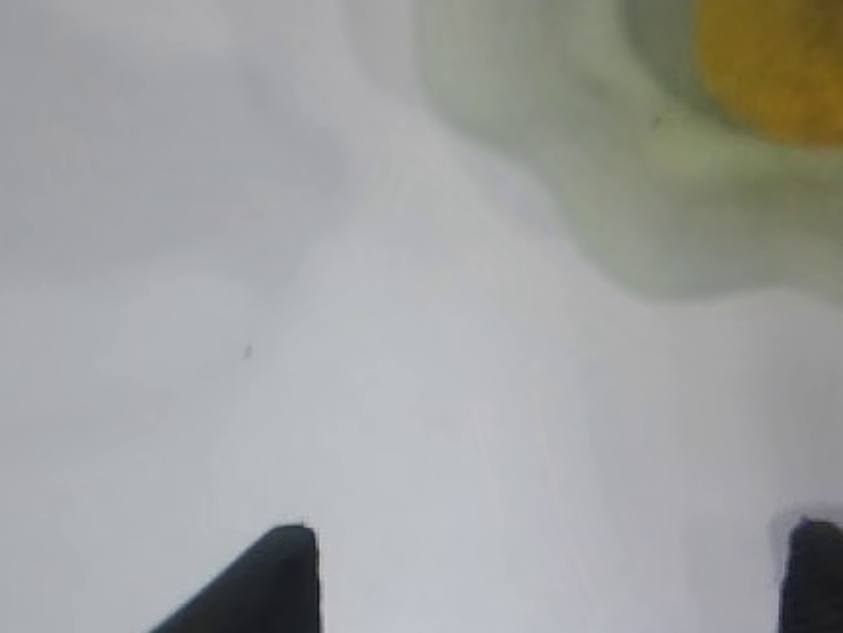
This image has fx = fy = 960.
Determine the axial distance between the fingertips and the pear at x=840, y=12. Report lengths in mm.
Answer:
151 mm.
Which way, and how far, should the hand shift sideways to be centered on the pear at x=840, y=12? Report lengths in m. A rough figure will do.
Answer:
0.07 m right.
